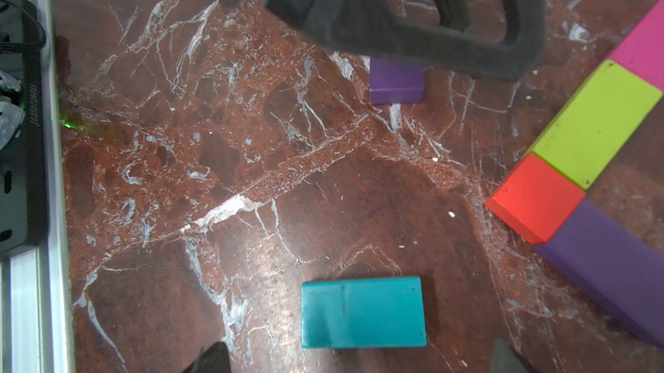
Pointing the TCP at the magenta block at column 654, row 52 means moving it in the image up.
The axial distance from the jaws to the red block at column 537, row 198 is 54 mm.
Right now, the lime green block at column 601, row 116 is 152 mm from the gripper tips.
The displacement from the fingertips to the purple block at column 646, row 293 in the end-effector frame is 123 mm right, 2 mm up and 25 mm forward.
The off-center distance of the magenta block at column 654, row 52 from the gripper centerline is 145 mm right.
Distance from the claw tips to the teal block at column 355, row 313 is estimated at 37 mm.
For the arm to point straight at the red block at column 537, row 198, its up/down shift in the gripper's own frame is 30 mm up.
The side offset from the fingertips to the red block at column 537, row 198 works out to 84 mm right.
